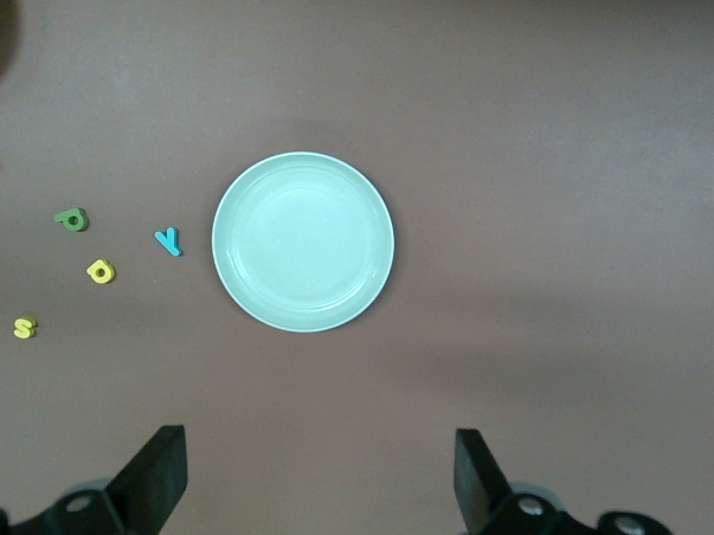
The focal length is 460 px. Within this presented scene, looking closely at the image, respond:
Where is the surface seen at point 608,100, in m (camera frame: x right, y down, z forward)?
(0.271, -0.181, 0.493)

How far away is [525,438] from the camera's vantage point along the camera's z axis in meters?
0.568

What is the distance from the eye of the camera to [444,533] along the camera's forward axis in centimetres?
59.5

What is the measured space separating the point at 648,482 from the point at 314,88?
24.88 inches

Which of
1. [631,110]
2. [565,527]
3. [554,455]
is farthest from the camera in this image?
[554,455]

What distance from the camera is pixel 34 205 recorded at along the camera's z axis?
0.521 meters

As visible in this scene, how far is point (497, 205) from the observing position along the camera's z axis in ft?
1.691

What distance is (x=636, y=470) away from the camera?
57.5 cm

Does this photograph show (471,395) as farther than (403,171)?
Yes

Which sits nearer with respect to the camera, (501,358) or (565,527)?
(565,527)

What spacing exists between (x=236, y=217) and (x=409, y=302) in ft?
0.720

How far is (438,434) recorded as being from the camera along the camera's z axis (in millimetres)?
569

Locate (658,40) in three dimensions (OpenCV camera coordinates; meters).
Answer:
(0.318, -0.239, 0.482)

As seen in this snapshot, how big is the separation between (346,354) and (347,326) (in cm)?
3.6

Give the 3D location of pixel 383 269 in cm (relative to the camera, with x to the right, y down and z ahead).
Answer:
(2.9, 0.2, 51.0)

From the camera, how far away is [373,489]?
0.585 meters

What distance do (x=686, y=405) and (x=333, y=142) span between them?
1.743 ft

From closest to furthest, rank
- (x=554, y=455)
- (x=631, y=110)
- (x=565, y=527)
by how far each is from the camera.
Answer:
(x=565, y=527), (x=631, y=110), (x=554, y=455)

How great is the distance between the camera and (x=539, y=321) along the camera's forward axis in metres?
0.540

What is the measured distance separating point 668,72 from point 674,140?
0.071 m

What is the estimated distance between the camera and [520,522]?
99 mm

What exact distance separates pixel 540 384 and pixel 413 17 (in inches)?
17.43

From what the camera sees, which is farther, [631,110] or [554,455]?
[554,455]
